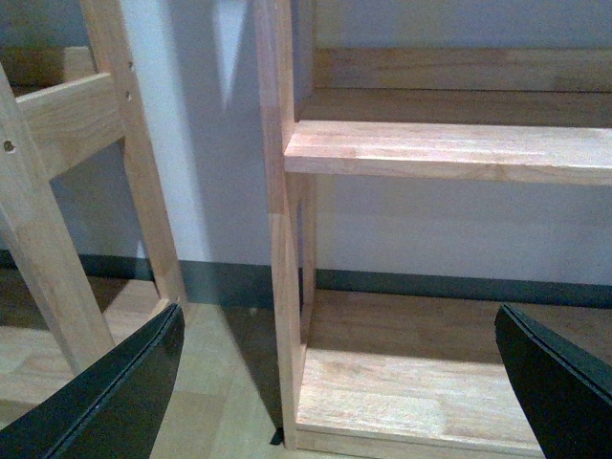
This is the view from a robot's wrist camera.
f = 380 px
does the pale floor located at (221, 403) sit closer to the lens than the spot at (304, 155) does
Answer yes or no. no
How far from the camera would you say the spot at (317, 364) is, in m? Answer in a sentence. The range from the camera to the spot at (317, 364) is 0.627m.
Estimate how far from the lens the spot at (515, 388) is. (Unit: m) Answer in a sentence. The distance between the lens and the spot at (515, 388) is 0.091m.
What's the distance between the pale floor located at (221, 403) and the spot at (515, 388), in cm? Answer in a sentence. The vector from the pale floor located at (221, 403) to the spot at (515, 388) has a length of 64.7cm.
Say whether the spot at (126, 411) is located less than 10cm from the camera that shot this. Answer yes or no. yes
